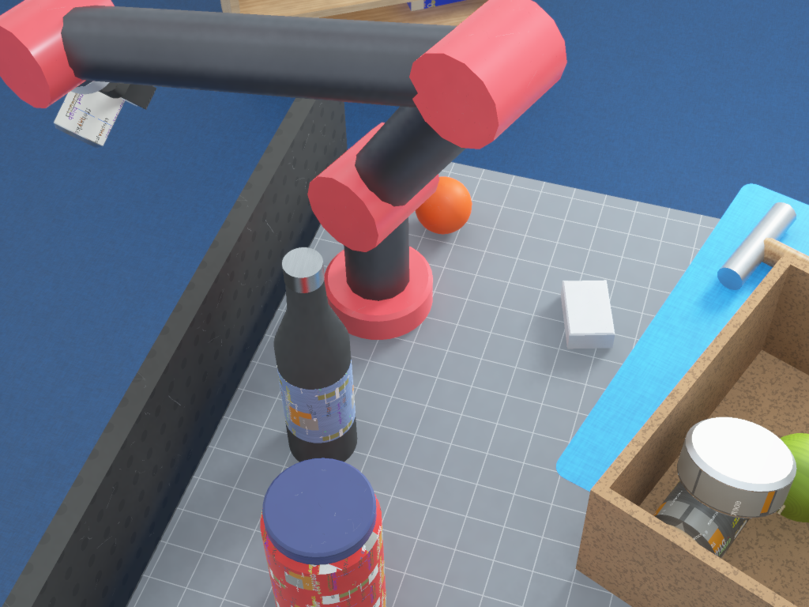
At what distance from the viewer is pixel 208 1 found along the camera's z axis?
292.1 centimetres

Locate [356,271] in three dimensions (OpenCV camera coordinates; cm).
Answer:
(-4.3, -2.9, 111.4)

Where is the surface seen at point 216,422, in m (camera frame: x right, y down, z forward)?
(-0.175, 0.111, 1.151)

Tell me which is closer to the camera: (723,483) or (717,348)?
(723,483)

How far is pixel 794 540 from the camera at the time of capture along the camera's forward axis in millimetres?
1005

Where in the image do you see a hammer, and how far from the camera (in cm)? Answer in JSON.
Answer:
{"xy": [760, 247], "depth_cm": 118.5}

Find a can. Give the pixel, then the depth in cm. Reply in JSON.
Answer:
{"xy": [736, 467], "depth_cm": 92.2}

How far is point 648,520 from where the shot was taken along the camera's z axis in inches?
34.88

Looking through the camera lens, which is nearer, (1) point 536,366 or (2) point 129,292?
(1) point 536,366

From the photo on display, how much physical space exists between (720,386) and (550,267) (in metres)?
0.223

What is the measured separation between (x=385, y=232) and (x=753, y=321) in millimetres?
317

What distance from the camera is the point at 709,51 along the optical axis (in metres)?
2.772

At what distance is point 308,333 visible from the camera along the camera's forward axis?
3.074 ft

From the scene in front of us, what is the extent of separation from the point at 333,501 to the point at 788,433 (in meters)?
0.437

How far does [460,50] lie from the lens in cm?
83.5

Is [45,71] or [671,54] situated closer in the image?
[45,71]

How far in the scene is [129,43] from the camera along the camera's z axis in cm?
95.3

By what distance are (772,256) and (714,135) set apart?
1.473m

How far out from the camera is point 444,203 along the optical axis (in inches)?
47.02
